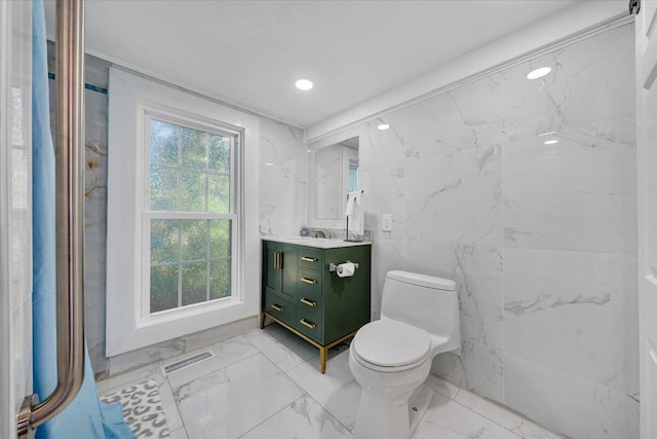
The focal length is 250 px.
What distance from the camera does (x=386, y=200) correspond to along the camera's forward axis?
206cm

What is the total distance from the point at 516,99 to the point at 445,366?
5.71ft

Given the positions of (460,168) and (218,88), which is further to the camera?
(218,88)

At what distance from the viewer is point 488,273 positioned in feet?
4.96

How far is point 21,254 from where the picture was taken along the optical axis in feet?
1.40

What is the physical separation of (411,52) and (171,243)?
2.27 metres

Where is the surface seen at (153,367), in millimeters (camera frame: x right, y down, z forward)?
(-1283, 1084, 1815)

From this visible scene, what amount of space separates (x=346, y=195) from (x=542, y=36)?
1.67m

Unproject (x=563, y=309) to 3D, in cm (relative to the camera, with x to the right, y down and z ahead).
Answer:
(121, 47, 128)

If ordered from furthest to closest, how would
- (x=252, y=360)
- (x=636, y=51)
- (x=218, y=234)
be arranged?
1. (x=218, y=234)
2. (x=252, y=360)
3. (x=636, y=51)

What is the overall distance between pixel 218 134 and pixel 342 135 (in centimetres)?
118

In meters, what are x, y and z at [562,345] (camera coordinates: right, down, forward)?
(1.20, 0.65, 1.27)

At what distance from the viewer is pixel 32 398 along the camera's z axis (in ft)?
1.48

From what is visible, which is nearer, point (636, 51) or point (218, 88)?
point (636, 51)

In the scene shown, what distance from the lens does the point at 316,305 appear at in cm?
186

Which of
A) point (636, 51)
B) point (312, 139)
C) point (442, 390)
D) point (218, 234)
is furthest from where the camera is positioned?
point (312, 139)

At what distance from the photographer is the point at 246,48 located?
1.58m

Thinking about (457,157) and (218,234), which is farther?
(218,234)

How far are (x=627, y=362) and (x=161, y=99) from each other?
3.15m

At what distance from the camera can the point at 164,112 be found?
1.96 meters

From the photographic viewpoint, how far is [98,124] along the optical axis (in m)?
1.66

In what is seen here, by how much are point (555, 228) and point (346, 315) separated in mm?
1440

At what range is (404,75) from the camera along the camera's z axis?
1.83m
